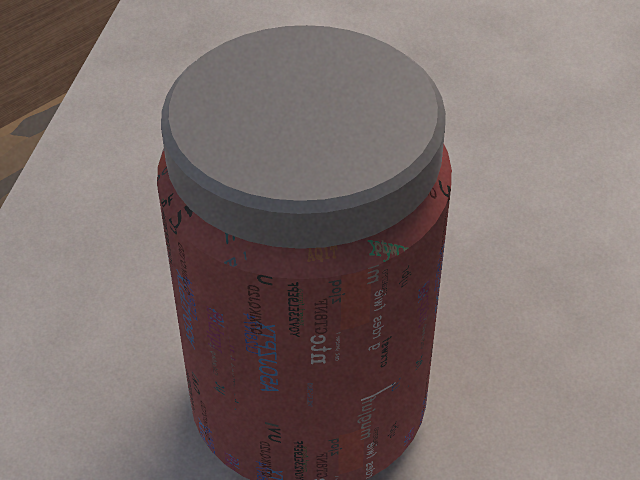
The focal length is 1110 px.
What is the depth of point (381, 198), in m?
0.243
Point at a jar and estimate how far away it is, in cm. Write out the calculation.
Position in the image: (305, 248)
Endpoints: (167, 252), (443, 252)
Span in pixels = 443 - 167 = 276 px
True span ~ 6.8 cm
Depth = focal length * true span / span in pixels = 1110 * 6.8 / 276 = 27.3 cm
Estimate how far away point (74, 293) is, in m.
0.377
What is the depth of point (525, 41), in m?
0.471
